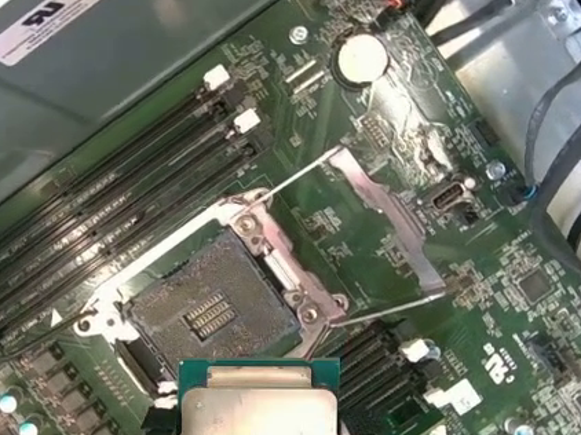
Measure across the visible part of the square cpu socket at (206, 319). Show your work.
True size ≈ 5.5 cm
Edges: (161, 352), (265, 277)
Size in the image = √((265 − 161)² + (352 − 277)²) = 128 px
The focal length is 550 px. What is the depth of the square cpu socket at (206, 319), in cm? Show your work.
Distance from the camera = focal length × true size ÷ size in the image = 550 × 5.5 ÷ 128 = 23.6 cm
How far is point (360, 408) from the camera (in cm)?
23.4
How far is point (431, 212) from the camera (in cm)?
23.4
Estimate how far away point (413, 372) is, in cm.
22.4
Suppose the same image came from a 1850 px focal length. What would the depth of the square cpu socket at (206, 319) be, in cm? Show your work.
Distance from the camera = focal length × true size ÷ size in the image = 1850 × 5.5 ÷ 128 = 79.5 cm
